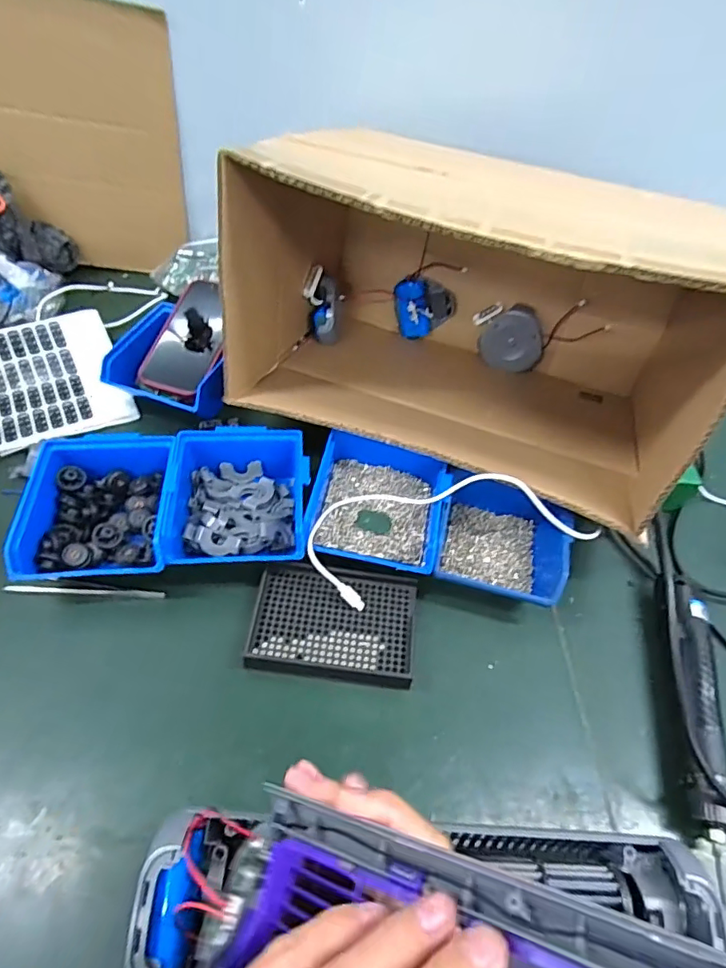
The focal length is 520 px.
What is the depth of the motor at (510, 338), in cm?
66.1
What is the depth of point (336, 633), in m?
0.432
